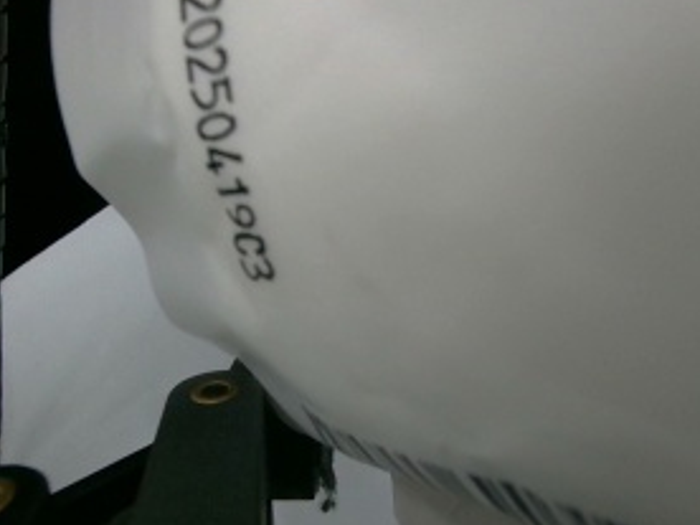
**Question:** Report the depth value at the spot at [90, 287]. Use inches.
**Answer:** 12.9 in.

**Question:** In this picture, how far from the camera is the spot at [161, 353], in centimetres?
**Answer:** 25.4 cm.

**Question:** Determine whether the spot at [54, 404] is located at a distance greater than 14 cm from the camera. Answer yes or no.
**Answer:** Yes.

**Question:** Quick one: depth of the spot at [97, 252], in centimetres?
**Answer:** 35.5 cm.

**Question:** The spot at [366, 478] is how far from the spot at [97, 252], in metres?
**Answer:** 0.259 m.

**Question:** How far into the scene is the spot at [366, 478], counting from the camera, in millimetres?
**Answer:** 165 mm.

